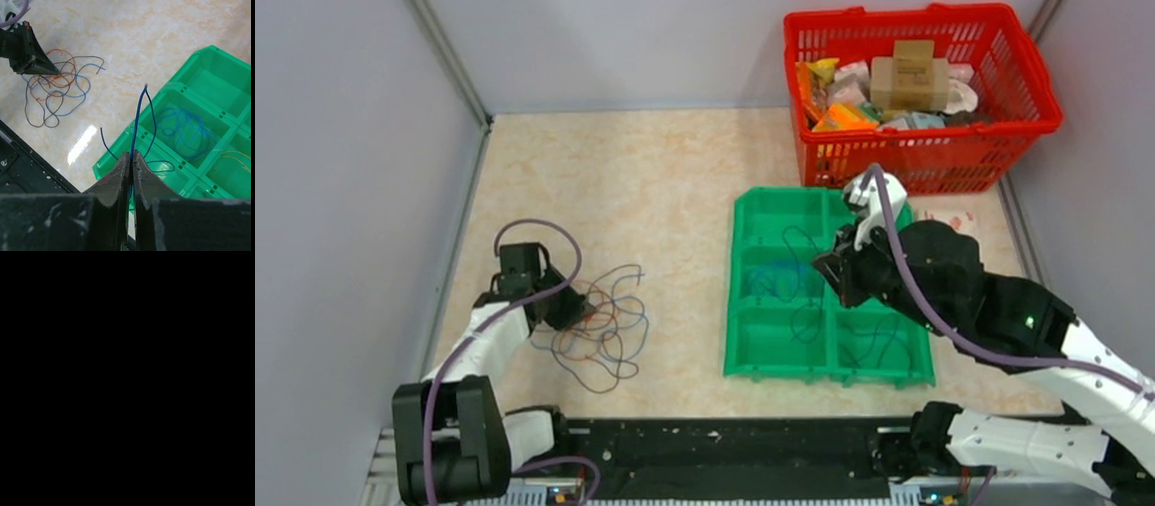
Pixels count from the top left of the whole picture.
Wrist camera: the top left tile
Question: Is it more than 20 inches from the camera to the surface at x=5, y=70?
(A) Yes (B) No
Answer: (A) Yes

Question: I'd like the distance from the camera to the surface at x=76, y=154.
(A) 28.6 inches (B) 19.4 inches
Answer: (B) 19.4 inches

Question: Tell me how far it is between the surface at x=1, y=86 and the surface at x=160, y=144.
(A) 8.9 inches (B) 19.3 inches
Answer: (B) 19.3 inches

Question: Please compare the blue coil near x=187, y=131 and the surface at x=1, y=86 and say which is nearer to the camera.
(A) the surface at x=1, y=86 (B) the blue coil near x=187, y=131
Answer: (B) the blue coil near x=187, y=131

